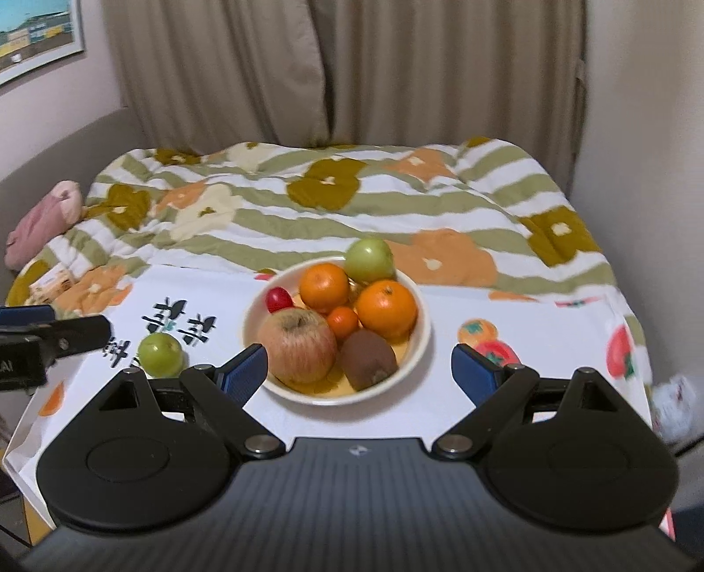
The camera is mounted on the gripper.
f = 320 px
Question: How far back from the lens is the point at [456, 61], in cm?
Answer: about 103.2 centimetres

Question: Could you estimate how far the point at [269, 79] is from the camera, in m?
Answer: about 1.104 metres

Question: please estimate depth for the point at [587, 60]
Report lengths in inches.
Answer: about 32.5 inches

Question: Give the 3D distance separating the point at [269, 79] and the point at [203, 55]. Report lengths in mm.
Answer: about 385 millimetres

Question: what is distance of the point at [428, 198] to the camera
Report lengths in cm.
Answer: about 83.9 centimetres

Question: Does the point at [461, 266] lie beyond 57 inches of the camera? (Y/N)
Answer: N

